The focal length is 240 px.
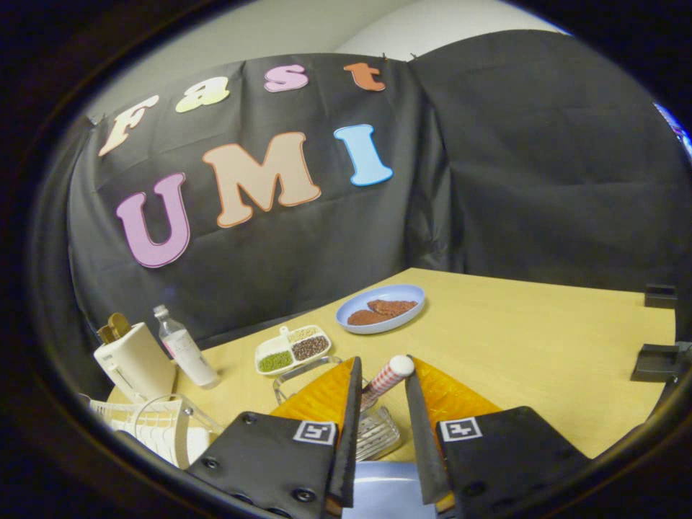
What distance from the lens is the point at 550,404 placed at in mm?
124

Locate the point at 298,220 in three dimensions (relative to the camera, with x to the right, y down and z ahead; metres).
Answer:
(-0.166, -0.152, 0.798)

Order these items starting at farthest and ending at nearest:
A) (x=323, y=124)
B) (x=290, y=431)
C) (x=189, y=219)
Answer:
(x=323, y=124), (x=189, y=219), (x=290, y=431)

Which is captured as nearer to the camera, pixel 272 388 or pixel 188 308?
pixel 272 388

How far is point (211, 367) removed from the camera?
37.7cm

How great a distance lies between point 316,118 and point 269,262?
25.36 inches

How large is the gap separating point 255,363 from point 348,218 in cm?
63.2

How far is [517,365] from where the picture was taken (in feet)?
0.689

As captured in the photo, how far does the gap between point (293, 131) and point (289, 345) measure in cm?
80.1

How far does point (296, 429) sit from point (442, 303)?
462 millimetres

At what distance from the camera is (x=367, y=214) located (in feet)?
2.838

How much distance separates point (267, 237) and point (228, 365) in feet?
1.585

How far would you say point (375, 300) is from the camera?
1.907ft

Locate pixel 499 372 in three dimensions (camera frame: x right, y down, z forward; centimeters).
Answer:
(18.5, 16.2, 21.6)

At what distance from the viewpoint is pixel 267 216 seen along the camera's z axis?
29.96 inches

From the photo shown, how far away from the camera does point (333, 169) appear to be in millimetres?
811

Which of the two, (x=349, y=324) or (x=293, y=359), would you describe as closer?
(x=293, y=359)

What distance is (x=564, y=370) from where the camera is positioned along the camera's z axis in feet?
0.508

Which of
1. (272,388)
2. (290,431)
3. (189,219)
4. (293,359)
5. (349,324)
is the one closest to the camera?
(290,431)

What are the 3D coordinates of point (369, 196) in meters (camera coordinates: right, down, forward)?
(0.083, -0.274, 0.862)

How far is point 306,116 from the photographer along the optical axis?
0.745 metres

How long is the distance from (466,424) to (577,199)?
859 mm

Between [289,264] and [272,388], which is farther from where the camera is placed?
[289,264]
